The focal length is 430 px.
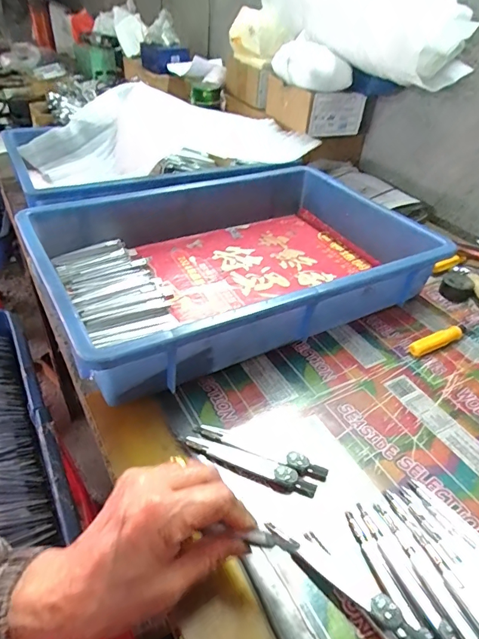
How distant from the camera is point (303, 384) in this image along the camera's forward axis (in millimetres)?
416

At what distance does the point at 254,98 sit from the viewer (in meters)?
0.859

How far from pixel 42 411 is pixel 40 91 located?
965 millimetres

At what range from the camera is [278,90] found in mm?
778

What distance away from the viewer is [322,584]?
0.278 metres

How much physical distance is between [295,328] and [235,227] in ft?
0.881

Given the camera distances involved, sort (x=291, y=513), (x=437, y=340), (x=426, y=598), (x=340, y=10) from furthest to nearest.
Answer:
(x=340, y=10) > (x=437, y=340) > (x=291, y=513) > (x=426, y=598)

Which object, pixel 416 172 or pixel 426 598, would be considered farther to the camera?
pixel 416 172

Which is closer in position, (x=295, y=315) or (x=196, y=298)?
(x=295, y=315)

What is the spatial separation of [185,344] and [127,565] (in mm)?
169

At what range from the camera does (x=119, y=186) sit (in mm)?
572

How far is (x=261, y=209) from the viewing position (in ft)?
2.166

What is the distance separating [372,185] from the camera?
2.438 feet

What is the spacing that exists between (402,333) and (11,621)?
1.403ft

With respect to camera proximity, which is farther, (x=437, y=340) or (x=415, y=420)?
(x=437, y=340)

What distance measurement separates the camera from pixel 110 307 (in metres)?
0.456

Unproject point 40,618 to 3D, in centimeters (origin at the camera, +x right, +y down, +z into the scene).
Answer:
(-10.1, 15.2, 22.0)

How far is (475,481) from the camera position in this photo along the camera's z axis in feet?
1.148

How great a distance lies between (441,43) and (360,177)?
0.241 meters

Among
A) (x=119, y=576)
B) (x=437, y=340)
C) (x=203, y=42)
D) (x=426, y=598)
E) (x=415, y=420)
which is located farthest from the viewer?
(x=203, y=42)

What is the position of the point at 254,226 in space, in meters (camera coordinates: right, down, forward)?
(0.023, -0.142, 0.660)

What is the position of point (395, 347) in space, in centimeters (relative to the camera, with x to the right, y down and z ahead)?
(17.1, 3.1, 47.1)

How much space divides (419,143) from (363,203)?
0.709 ft
